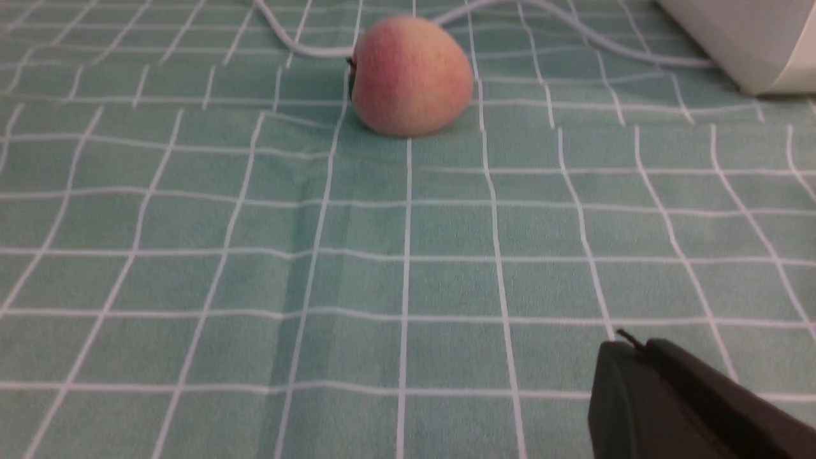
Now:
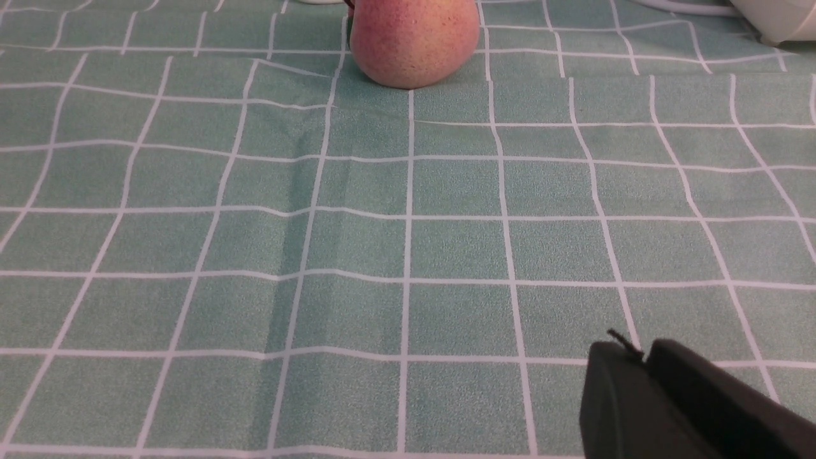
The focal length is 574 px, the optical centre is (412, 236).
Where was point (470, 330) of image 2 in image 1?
[465, 365]
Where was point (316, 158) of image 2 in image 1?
[319, 203]
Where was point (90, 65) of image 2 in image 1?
[106, 118]
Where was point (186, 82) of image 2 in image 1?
[196, 133]
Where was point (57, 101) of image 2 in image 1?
[74, 151]
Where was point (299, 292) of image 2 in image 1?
[302, 330]
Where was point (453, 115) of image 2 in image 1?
[448, 162]
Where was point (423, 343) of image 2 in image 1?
[420, 377]
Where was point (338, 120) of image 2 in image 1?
[339, 167]
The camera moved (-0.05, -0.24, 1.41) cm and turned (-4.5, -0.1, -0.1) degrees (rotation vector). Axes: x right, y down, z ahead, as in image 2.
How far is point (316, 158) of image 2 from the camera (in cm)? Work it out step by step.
Match in image 1: (319, 203)
Lens distortion: small
Corrected for the turn = (319, 203) rotated by (4.5, 0.1, 0.1) degrees = (319, 157)
Shift in x = 319 - 316 = 3 px, too small to triangulate
Depth by eye: about 29.2 cm
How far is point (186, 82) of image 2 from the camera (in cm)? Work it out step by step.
Match in image 1: (196, 133)
Lens distortion: small
Corrected for the turn = (196, 133) rotated by (4.5, 0.1, 0.1) degrees = (194, 85)
Shift in x = 194 - 186 = 8 px, too small to triangulate
Depth by eye: about 32.5 cm
